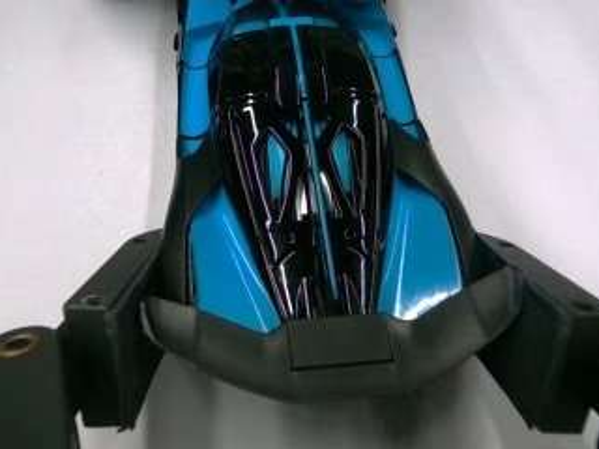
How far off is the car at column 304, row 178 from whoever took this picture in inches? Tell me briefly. 3 inches or so.
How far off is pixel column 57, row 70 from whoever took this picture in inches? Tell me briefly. 6 inches or so.
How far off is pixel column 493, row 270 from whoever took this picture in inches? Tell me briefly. 3 inches or so.
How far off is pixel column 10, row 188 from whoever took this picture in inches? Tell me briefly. 5 inches or so.
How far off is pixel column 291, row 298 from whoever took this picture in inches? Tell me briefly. 3 inches or so.
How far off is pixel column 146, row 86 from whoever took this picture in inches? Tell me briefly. 6 inches or so.
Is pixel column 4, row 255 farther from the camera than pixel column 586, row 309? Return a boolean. True
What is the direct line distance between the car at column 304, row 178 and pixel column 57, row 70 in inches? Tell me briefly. approx 5 inches
